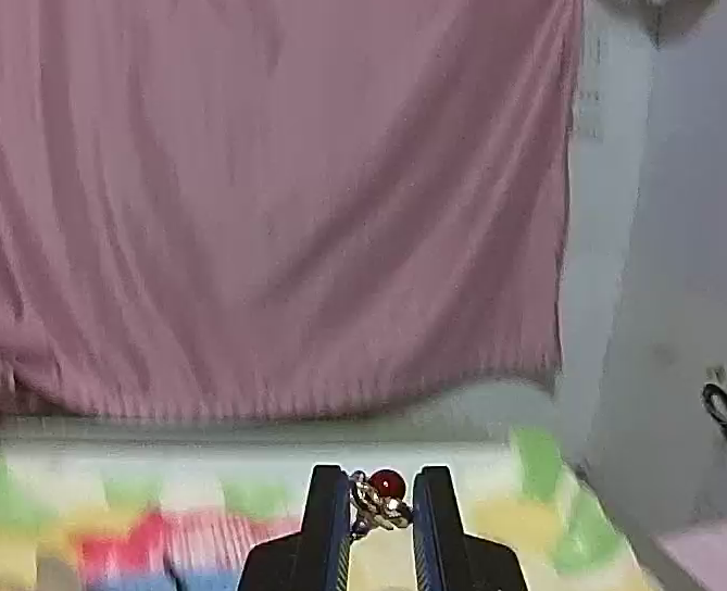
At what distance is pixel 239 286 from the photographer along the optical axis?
1.292 metres

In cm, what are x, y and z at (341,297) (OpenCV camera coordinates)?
(-4.4, 0.3, 134.0)

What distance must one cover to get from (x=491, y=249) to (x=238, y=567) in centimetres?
114.2

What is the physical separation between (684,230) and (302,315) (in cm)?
83.2

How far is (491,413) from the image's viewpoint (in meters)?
1.519

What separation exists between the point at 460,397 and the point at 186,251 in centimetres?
68.0

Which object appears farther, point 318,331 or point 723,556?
point 318,331

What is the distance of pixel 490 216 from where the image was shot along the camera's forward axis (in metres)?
1.344

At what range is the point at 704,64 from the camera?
124.2 cm

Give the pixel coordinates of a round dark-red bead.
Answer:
[388, 485]

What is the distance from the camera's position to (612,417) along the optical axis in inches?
59.99

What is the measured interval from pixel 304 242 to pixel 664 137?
838mm

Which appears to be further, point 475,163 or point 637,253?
point 637,253

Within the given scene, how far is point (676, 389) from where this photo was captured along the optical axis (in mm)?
1325

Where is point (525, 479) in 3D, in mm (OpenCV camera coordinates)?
(101, 115, 399)

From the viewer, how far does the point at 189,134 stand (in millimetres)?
1195

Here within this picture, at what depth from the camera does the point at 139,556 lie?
297 mm

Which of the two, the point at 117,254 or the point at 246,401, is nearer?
the point at 117,254
